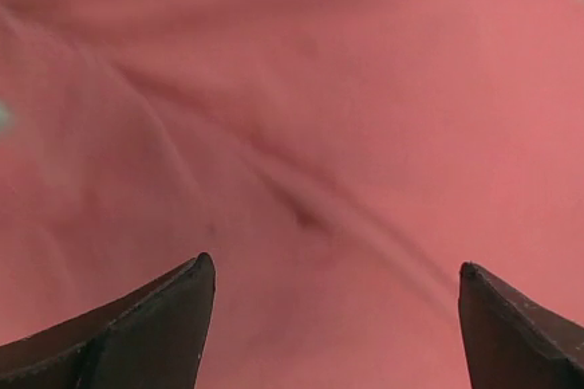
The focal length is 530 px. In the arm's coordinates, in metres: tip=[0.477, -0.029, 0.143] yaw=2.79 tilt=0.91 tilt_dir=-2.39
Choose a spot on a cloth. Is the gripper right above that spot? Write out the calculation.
Cloth: pixel (326, 86)
Going straight down, the gripper lands at: (218, 224)
Gap right in the image ≈ 0.056 m
Gap up in the image ≈ 0.069 m
Image right, in the arm's axes = (cos(yaw), sin(yaw)) = (cos(2.79), sin(2.79)) = (-0.939, 0.344)
Image up, in the arm's axes = (-sin(yaw), cos(yaw)) = (-0.344, -0.939)
Move = gap right × image right + gap up × image up = 0.056 × (-0.939, 0.344) + 0.069 × (-0.344, -0.939) = (-0.076, -0.046) m
Goal = tip + move = (0.477, -0.029) + (-0.076, -0.046) = (0.401, -0.075) m
Distance to move = √((-0.076)² + (-0.046)²) = 0.089 m
Lined up (within 0.02 m)? 0.089 ≥ 0.02, so no
